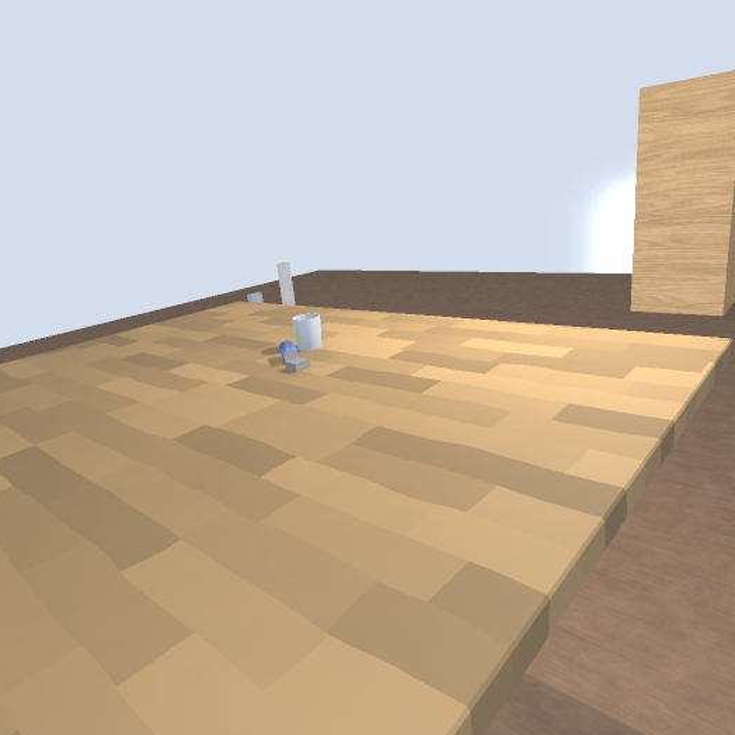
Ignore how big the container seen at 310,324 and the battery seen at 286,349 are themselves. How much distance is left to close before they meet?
2.1cm.

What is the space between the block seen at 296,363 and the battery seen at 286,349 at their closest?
1.1cm.

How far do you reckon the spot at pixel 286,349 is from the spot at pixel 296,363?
4.7cm.

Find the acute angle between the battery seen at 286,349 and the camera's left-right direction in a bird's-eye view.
74 deg.

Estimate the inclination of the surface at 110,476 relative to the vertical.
90 deg.

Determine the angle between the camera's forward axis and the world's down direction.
72 deg.

